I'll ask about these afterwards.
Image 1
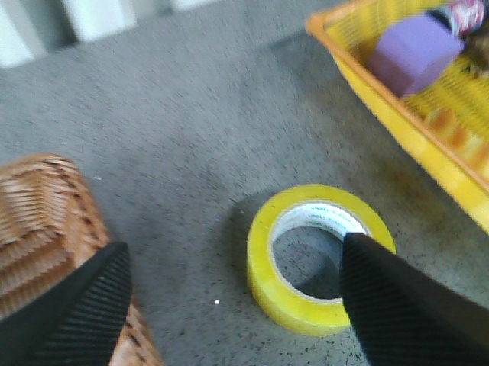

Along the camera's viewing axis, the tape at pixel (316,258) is 33.5 cm out.
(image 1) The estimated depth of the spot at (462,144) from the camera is 34.6 cm.
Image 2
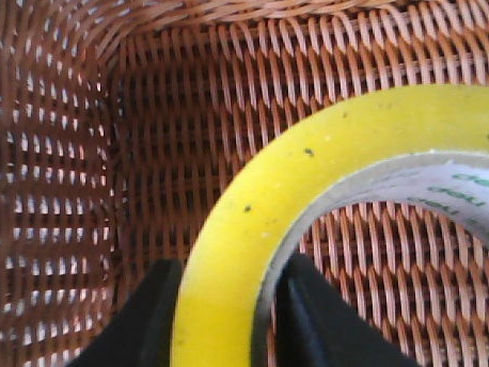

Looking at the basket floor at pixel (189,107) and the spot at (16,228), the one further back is the basket floor at pixel (189,107).
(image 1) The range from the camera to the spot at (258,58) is 47.2 cm.
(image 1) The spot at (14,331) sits 6.7 cm from the camera.
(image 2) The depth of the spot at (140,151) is 21.6 cm.
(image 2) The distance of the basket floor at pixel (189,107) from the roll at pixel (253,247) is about 13.6 cm.
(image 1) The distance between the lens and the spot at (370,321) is 9.2 cm.
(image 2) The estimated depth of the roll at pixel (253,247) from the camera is 9.1 cm.
